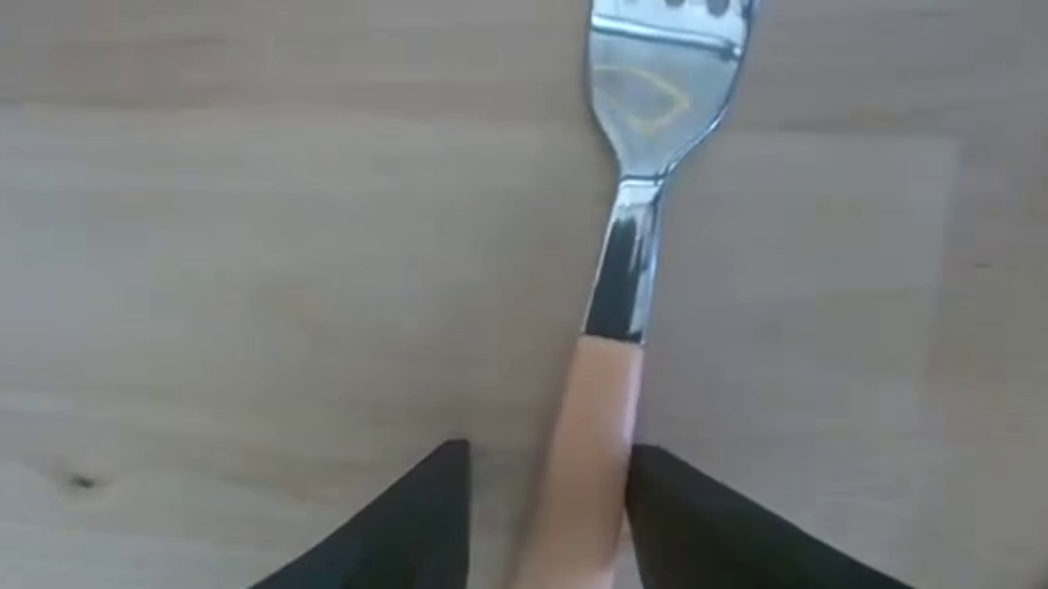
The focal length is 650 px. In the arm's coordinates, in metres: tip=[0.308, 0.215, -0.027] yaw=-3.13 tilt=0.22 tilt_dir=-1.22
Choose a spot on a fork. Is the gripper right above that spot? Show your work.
Fork: at (602, 377)
Where the gripper would land: (559, 463)
Offset right in the image: about 0.006 m
Offset up in the image: about 0.017 m
Image right, in the arm's axes = (cos(yaw), sin(yaw)) = (cos(-3.13), sin(-3.13)) = (-1.000, -0.012)
Image up, in the arm's axes = (-sin(yaw), cos(yaw)) = (0.012, -1.000)
Move = offset right * image right + offset up * image up = 0.006 * (-1.000, -0.012) + 0.017 * (0.012, -1.000) = (-0.006, -0.017) m
New position = tip + move = (0.308, 0.215) + (-0.006, -0.017) = (0.302, 0.198) m
Length of the move = sqrt((-0.006)^2 + (-0.017)^2) = 0.018 m
Lined up (within 0.02 m)? 0.018 < 0.02, so yes
